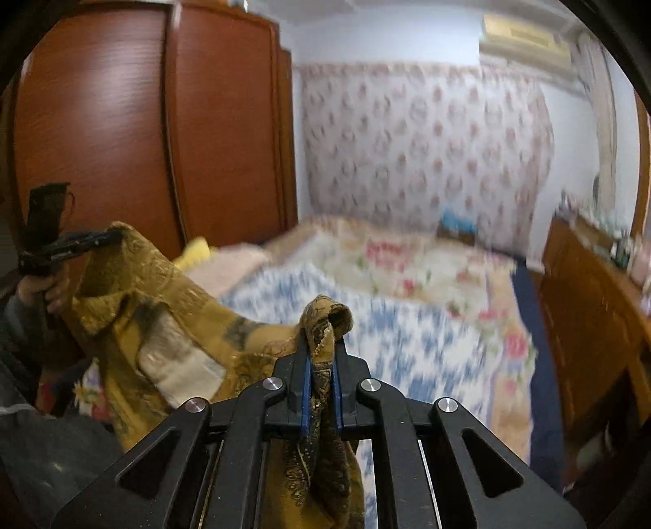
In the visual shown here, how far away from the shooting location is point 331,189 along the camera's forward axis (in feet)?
7.672

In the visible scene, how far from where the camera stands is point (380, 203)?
2.173m

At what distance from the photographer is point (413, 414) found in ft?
0.209

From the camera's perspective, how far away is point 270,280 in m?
0.577

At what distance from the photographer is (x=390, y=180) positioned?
79.82 inches

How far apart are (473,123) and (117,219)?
2.317 metres

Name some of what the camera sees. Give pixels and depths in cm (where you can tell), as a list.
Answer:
- wooden wardrobe [143, 134]: 70.7 cm
- garment [171, 326]
- blue floral cover [427, 338]: 40.1 cm

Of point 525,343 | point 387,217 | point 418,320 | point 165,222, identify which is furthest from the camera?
point 387,217

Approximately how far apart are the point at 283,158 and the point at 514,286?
1.499 meters

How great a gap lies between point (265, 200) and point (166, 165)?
66.3 cm

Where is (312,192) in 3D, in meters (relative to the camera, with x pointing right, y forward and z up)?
(-0.063, 2.460, 0.775)

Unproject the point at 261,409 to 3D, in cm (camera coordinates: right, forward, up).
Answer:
(-1.6, 6.2, -4.0)

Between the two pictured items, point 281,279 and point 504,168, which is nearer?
point 281,279

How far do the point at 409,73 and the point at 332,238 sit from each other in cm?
156.4

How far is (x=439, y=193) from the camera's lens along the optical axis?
187.0 cm

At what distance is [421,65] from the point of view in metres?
1.404

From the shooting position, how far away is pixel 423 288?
100.1 centimetres
